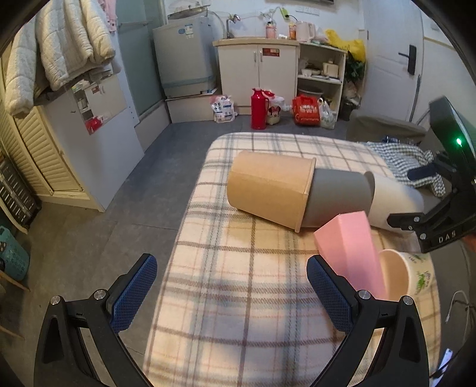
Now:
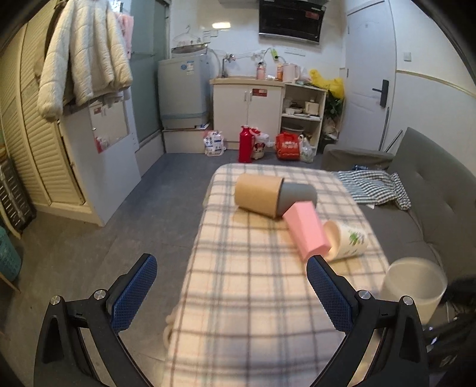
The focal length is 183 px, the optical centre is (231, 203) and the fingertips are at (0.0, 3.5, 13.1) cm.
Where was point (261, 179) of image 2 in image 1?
[275, 161]
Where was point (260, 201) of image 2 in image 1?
[274, 206]
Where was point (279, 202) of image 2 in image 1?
[308, 208]
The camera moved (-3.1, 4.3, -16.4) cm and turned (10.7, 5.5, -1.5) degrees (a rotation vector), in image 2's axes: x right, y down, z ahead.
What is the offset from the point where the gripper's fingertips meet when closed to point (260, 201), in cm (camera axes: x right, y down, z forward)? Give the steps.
In image 1: (274, 206)
Lens distortion: small
Corrected for the turn = (274, 206) rotated by (-10.7, -5.5, 1.5) degrees = (256, 241)
Parallax in y = 241 - 201 = 40 px
Pixels from centre = 241 - 203 = 38 px
Depth = (focal length * move down - pixels from centre * move ahead) / parallax = (183 * 4.3 - 38 * (-16.4)) / 40 = (786.9 - (-623.2)) / 40 = 1410.1 / 40 = 35.3 cm
Right of the camera = (x - centre x) * depth / focal length = (260 - 231) * 35.3 / 183 = 5.6 cm
Down from the camera = (y - centre y) * depth / focal length = (201 - 203) * 35.3 / 183 = -0.4 cm
Offset = (right, down, depth) - fingertips = (5.6, -0.4, 35.3) - (0.0, 3.5, 13.1) = (5.6, -3.9, 22.2) cm
Is that point where the fingertips would close? no
